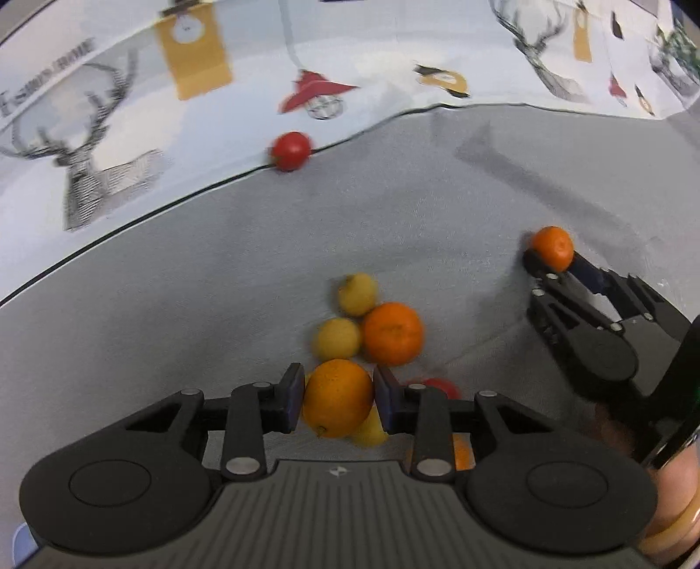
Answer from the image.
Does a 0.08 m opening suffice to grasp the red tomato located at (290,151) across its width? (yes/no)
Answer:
yes
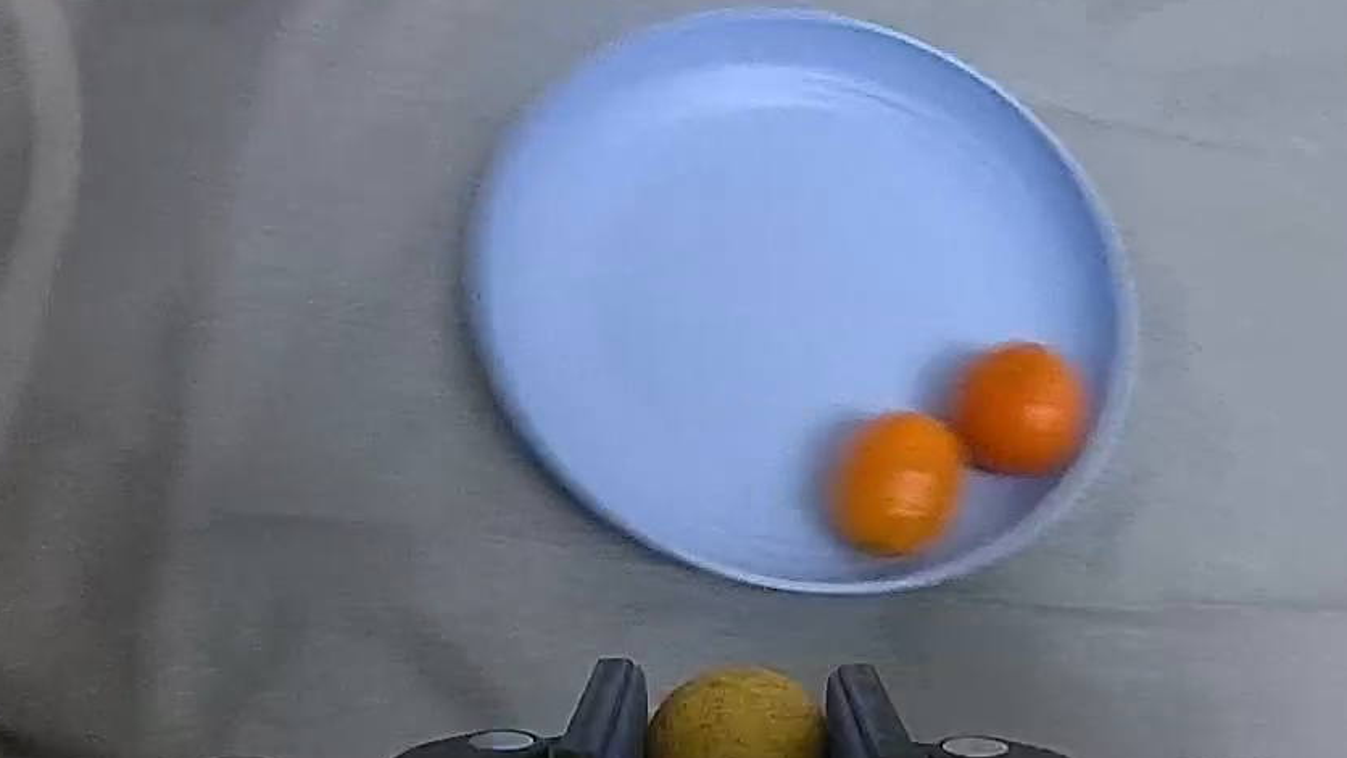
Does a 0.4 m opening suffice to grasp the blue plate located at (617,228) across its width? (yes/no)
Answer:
yes
